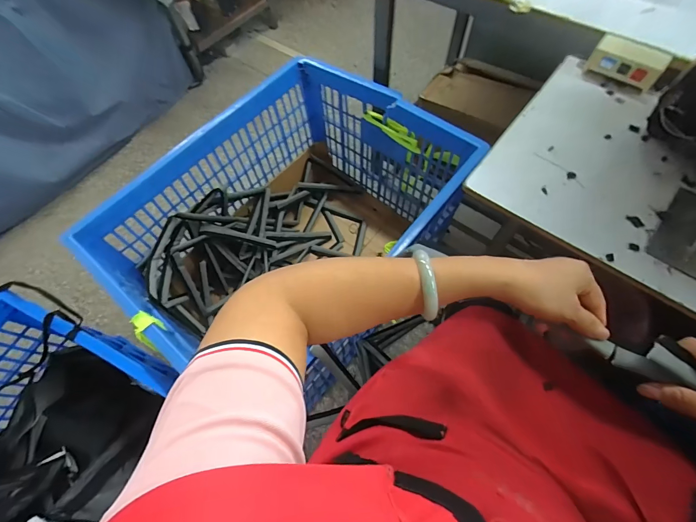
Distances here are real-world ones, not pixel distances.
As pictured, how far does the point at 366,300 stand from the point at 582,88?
582 mm

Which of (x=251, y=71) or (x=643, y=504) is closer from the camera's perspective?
(x=643, y=504)

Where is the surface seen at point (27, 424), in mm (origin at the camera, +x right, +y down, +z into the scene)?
(-795, 406, 838)

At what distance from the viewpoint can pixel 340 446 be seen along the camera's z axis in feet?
1.44

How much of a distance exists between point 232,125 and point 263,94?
4.83 inches

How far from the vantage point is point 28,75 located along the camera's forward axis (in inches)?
46.61

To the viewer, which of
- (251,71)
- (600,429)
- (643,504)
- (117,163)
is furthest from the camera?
(251,71)

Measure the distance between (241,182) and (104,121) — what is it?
0.85m

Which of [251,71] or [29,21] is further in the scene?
[251,71]

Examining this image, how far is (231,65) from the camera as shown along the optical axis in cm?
174.5

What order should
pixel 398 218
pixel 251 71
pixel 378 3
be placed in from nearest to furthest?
pixel 378 3 < pixel 398 218 < pixel 251 71

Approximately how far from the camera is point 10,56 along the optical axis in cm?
112.7

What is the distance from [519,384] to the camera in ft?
1.87

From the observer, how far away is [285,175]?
47.02 inches

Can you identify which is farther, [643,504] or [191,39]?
[191,39]

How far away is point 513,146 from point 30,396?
49.09 inches

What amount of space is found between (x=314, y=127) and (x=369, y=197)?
0.33 metres

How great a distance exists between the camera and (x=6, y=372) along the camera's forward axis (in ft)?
2.75

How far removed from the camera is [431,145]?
0.92 m

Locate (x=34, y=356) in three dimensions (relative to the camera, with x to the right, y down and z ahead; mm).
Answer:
(-830, 253, 894)

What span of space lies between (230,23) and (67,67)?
746 mm

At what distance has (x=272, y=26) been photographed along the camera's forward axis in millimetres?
1781

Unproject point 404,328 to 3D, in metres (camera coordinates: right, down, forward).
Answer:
(0.184, 0.221, 1.104)
